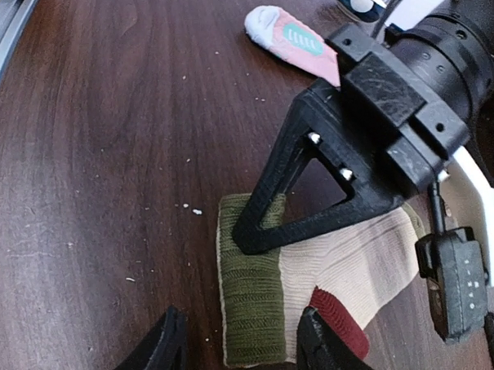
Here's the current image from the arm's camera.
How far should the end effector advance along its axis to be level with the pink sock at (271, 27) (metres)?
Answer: 0.226
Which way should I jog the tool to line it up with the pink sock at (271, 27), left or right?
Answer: right
